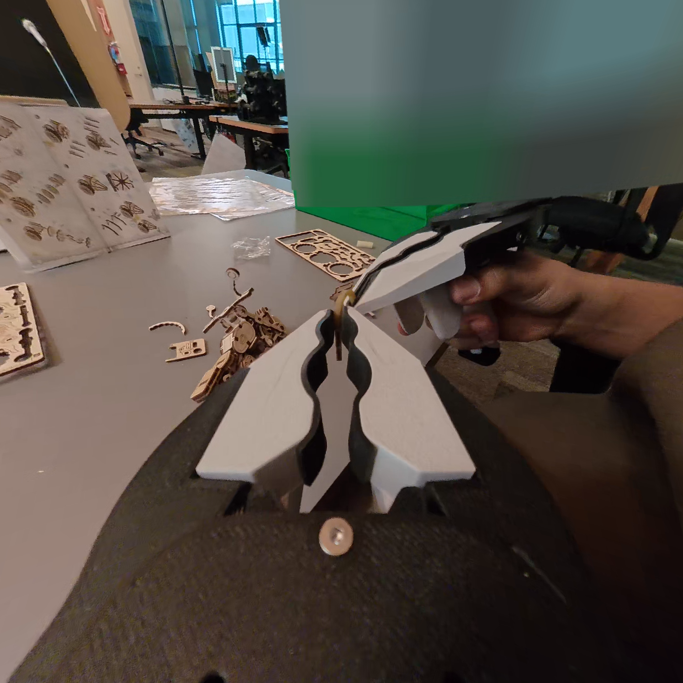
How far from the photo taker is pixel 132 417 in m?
0.207

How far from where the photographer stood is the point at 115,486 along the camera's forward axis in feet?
0.561

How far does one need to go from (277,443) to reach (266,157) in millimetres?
3979

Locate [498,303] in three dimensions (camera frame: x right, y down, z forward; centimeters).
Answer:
(12.1, -2.9, 22.1)

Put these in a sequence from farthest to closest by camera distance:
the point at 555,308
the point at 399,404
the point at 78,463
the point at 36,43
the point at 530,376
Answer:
the point at 530,376
the point at 36,43
the point at 555,308
the point at 78,463
the point at 399,404

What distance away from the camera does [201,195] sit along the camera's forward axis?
618mm

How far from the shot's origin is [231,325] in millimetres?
233

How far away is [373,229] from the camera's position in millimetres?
502

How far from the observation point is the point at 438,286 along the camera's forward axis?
16.6 cm

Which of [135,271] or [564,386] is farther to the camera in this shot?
[135,271]

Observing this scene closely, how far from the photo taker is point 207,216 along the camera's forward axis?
0.524 metres

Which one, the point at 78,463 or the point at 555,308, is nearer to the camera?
the point at 78,463

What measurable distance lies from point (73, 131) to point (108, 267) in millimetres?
172

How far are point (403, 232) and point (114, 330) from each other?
0.411m

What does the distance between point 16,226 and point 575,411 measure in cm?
56.1

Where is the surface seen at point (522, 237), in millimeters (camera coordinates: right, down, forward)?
(102, -59, 162)

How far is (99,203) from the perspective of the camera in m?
0.381
